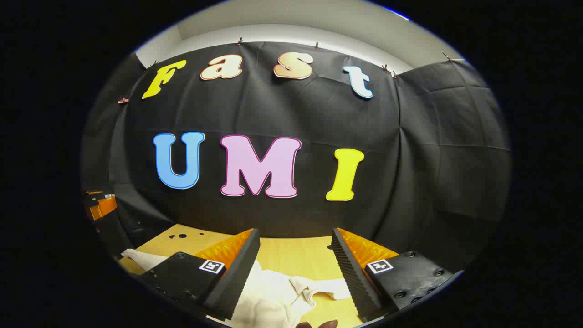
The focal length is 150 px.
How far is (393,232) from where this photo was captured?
25.42 inches

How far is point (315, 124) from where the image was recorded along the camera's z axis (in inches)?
27.10

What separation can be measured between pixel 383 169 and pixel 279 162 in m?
0.62

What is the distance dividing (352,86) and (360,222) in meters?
0.98

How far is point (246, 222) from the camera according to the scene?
0.70m

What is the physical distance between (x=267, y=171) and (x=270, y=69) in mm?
643

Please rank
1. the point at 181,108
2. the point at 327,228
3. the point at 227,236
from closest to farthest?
the point at 181,108
the point at 227,236
the point at 327,228

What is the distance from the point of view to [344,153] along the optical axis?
0.72 m

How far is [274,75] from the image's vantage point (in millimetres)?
643

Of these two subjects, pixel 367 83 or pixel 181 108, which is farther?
pixel 367 83

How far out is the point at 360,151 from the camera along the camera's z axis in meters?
0.74

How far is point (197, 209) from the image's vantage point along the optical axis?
627mm

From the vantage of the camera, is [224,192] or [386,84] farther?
[386,84]

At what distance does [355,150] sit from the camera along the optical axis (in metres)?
0.73

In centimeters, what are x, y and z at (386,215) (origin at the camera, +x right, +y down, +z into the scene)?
(59.3, 33.9, 73.7)

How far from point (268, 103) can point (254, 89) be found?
0.386 feet

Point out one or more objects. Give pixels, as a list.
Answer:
- sleeve (325, 288)

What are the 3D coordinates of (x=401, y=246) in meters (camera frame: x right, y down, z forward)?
(0.653, 0.534, 0.567)
